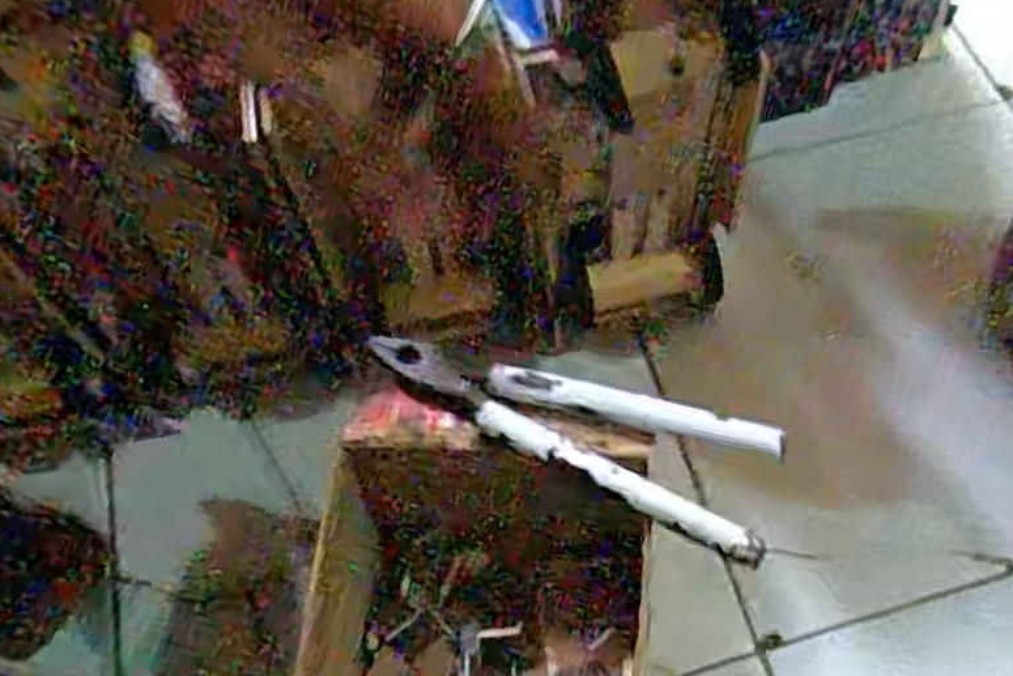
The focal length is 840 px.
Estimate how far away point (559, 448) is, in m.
0.409
